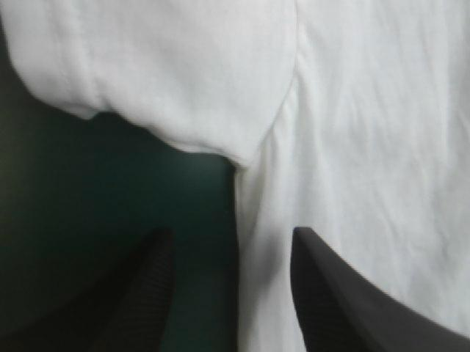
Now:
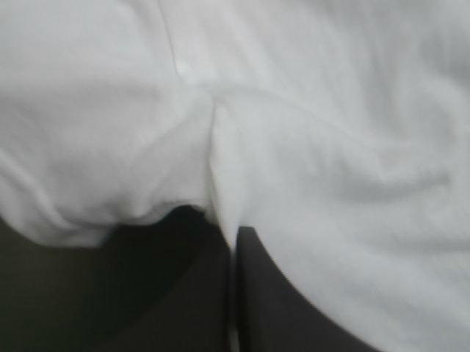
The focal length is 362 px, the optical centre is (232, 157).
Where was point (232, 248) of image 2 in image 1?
on the gripper
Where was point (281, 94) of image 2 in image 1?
[380, 25]
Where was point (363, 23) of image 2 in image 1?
out of view
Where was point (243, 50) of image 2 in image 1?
out of view
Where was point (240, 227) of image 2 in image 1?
moved
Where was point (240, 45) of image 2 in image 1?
out of view
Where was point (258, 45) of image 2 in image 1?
out of view
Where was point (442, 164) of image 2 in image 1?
out of view
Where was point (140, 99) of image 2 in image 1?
out of view
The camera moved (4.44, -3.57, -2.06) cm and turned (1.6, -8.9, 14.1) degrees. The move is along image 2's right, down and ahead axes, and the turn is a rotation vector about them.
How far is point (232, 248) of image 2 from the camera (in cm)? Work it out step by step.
Same point in image 1: it moves with the camera, so can't triangulate
Estimated depth ≈ 10.1 cm
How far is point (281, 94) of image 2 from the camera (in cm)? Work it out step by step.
Same point in image 1: (380, 25)
Lens distortion: small
Corrected for the turn = (380, 25) rotated by (-1.6, 8.9, -14.1) degrees = (409, -14)
Disparity in x = 409 - 281 = 128 px
Pixels from centre = 409 - 232 = 177 px
Depth = (focal length · move right - pixels from centre · move ahead) / disparity = (362 · 4.44 - 177 · (-2.06)) / 128 = (1607.28 - (-364.62)) / 128 = 1971.9 / 128 = 15.4 cm
